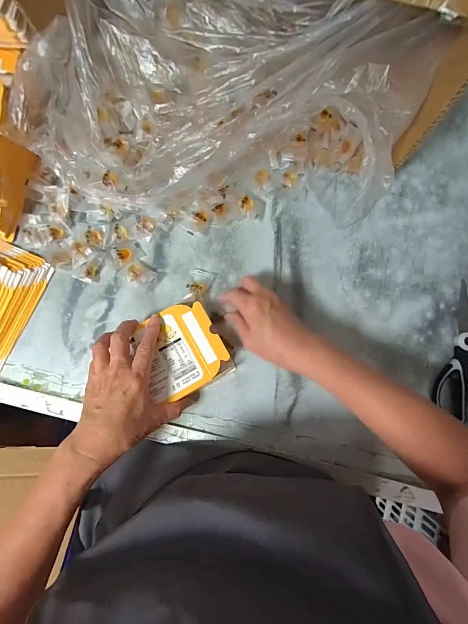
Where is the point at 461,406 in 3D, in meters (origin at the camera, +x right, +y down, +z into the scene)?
(0.297, 0.124, 0.392)

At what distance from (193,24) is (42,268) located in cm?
36.5

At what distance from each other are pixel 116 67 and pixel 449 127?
489 millimetres

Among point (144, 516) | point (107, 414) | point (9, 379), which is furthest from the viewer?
point (9, 379)

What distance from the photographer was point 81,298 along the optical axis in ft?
1.392

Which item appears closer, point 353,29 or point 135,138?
point 353,29

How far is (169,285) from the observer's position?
1.404 feet

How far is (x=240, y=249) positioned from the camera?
1.421ft

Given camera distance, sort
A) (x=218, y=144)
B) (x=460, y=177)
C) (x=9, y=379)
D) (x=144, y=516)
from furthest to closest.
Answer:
1. (x=460, y=177)
2. (x=9, y=379)
3. (x=218, y=144)
4. (x=144, y=516)

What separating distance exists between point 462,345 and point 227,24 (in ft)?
1.643

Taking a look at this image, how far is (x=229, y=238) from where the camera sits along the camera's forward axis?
43.6 centimetres

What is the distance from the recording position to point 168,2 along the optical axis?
1.146 ft

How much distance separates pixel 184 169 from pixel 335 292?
25.7 cm

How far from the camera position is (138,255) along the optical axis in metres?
0.430

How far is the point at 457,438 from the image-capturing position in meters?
0.281

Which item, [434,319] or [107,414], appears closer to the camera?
[107,414]

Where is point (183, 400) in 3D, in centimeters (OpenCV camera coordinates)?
(-6.3, 11.1, 37.6)

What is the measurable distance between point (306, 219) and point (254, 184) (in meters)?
0.092

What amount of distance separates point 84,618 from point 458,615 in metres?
0.233

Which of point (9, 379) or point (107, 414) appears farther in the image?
point (9, 379)

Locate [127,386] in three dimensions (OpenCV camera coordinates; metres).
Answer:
(-0.115, 0.081, 0.325)

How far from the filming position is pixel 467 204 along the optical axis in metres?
0.450

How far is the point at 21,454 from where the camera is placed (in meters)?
0.414
